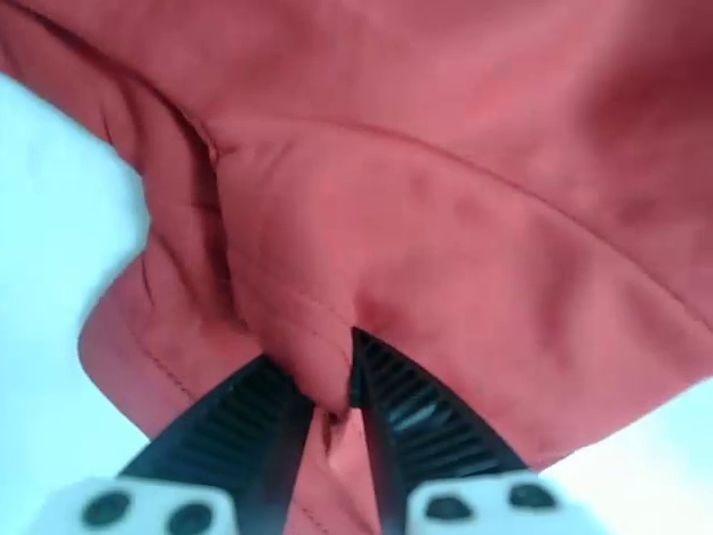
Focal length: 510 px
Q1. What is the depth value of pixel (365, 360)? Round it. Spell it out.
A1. eleven centimetres

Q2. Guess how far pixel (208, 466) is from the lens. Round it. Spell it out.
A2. nine centimetres

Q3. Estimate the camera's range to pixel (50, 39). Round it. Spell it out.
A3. eleven centimetres

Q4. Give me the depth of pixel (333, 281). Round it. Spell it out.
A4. thirteen centimetres

